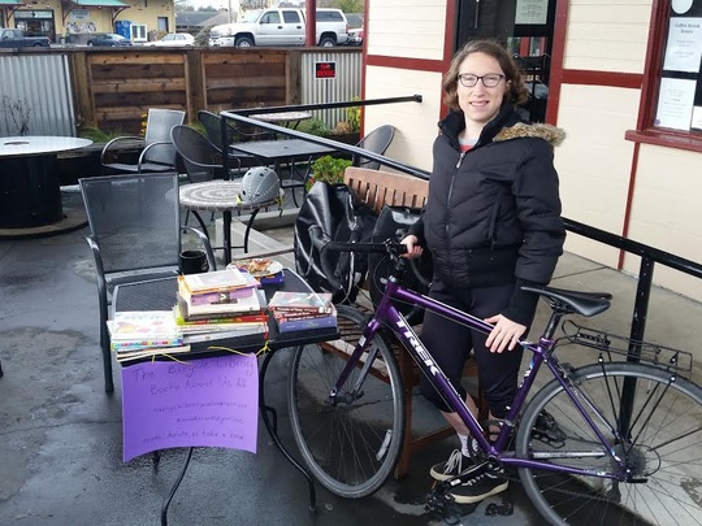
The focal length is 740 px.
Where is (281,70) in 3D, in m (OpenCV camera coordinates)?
(-0.97, -2.69, 10.35)

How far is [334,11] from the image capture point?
91.2 feet

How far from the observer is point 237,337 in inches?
92.3

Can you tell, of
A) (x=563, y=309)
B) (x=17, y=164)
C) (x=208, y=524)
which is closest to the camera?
(x=563, y=309)

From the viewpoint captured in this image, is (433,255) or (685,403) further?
(685,403)

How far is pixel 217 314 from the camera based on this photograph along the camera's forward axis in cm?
231

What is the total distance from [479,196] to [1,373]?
2.73m

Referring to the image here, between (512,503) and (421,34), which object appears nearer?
(512,503)

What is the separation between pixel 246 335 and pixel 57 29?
41035mm

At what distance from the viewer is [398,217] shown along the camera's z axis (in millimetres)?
3039

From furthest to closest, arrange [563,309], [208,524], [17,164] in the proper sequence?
[17,164], [208,524], [563,309]

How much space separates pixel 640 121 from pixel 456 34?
2058mm

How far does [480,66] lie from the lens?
2.35 meters

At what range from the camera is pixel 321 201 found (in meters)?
3.43

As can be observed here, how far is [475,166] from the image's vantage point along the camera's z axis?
2335 mm

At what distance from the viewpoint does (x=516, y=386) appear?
101 inches

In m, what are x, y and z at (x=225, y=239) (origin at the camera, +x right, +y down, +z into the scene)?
(-0.84, -0.16, 4.93)

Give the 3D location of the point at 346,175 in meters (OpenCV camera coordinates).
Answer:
(-0.02, -0.46, 3.92)

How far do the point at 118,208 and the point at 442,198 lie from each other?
209 cm

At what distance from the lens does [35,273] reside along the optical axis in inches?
214

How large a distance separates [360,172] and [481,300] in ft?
5.11

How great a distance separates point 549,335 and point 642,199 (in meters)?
2.71

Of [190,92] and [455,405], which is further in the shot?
[190,92]
